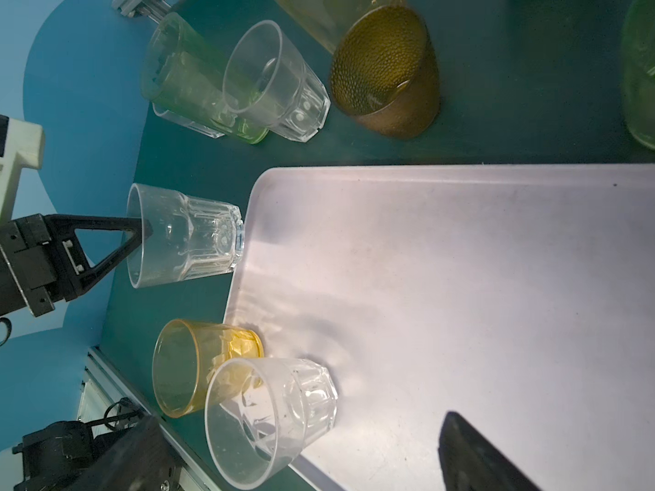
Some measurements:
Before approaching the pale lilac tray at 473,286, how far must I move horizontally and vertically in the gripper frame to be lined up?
Move the gripper 13.0 cm right and 2.8 cm down.

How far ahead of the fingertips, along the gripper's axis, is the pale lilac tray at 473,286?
That'd be 13.3 cm.

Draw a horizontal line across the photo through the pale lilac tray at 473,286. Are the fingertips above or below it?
The fingertips appear below the pale lilac tray at 473,286 in the photo.

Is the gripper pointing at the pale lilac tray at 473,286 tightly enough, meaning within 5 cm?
Nope.

